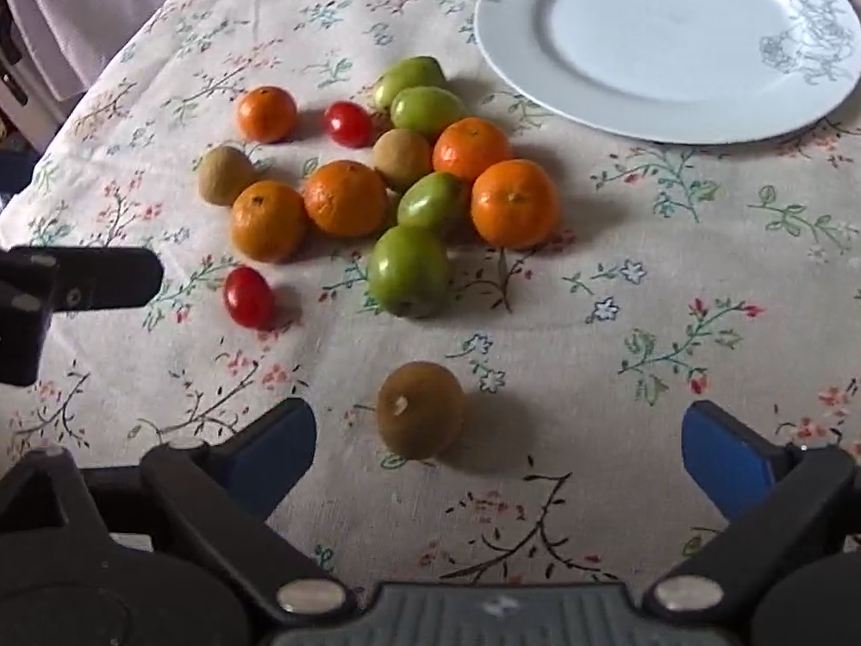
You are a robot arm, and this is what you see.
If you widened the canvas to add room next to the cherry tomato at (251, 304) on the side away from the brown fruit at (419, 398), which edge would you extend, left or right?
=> Left
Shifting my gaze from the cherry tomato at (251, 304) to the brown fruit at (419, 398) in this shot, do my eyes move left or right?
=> Right
